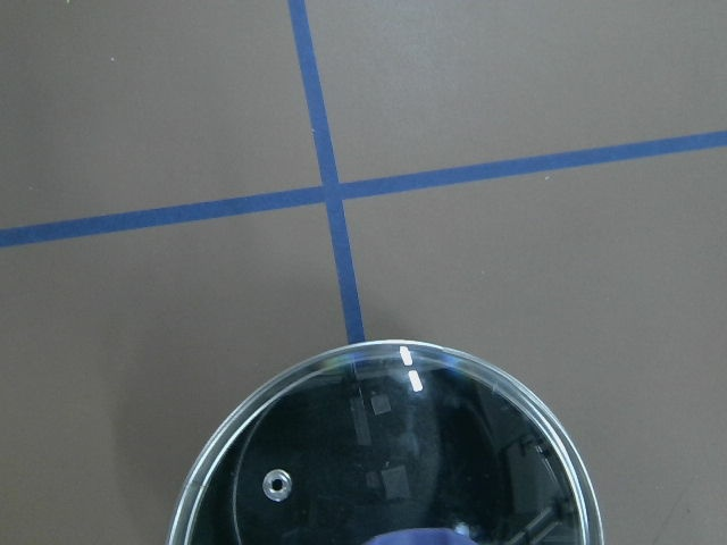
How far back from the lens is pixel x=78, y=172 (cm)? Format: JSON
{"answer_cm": 29.6}
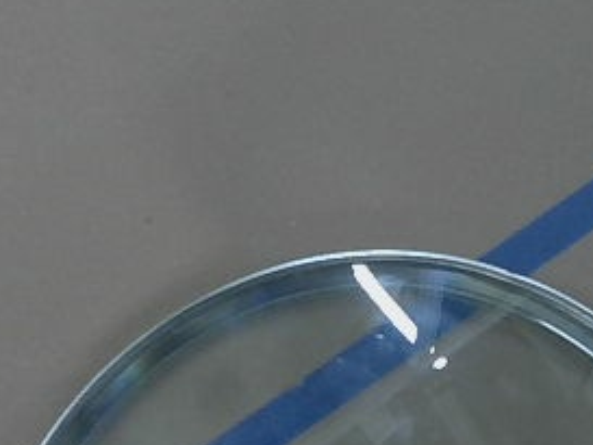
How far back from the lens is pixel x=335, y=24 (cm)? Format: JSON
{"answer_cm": 24.8}
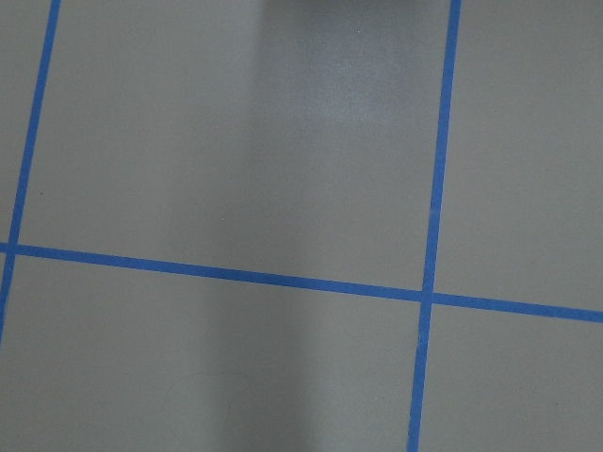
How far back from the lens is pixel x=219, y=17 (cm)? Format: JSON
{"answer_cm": 42.9}
